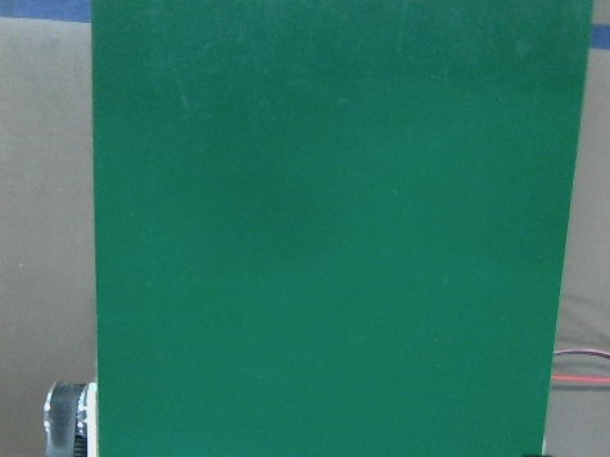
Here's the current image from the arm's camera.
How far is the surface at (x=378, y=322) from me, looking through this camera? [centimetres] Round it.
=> 19 cm
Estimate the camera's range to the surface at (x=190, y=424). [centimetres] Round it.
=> 19 cm
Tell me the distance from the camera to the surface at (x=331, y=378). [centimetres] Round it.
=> 19 cm
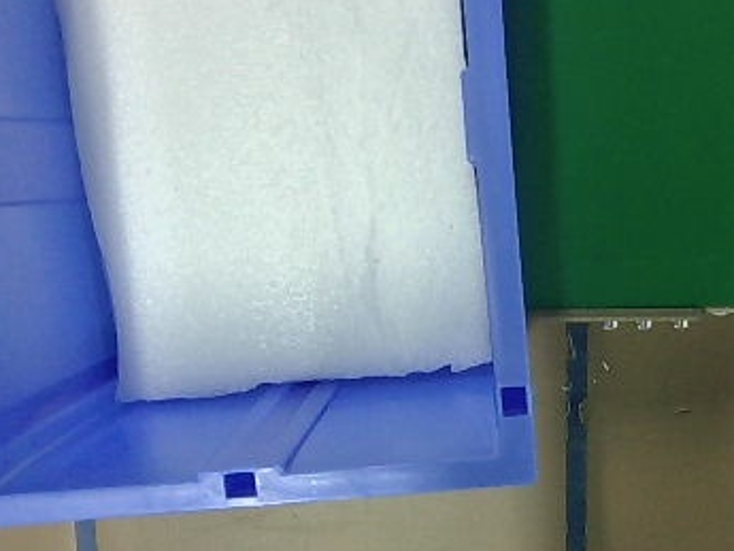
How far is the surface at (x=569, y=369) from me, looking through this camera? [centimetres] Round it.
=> 46 cm
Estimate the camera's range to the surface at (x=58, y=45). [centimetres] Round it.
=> 44 cm
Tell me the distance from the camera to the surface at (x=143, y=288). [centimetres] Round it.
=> 44 cm
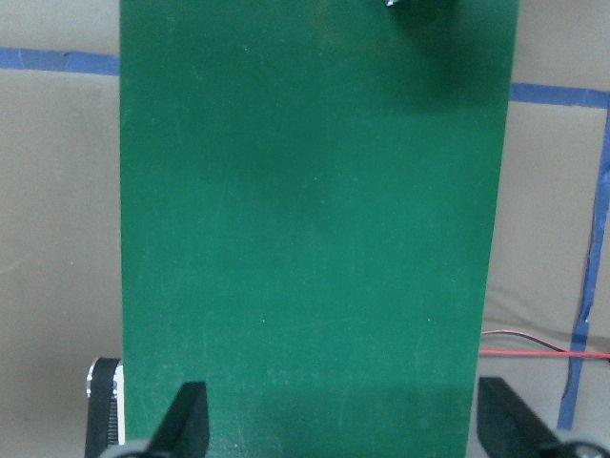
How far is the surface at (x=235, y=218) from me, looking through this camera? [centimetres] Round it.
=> 17 cm
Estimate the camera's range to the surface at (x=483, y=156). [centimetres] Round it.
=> 17 cm
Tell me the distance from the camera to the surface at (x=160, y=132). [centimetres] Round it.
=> 17 cm
